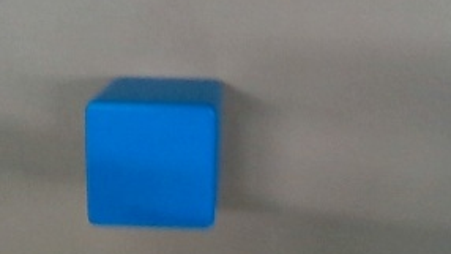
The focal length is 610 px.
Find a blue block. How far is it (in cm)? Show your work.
Location: (150, 128)
Opposite edges: (150, 226), (154, 79)
Apparent size = √((154 − 150)² + (226 − 79)²) = 147 px
Actual size ≈ 5.8 cm
Distance from the camera = focal length × actual size / apparent size = 610 × 5.8 / 147 = 24.1 cm
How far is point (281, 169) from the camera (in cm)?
27.4
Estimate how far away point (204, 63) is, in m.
0.26
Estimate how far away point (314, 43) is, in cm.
26.2
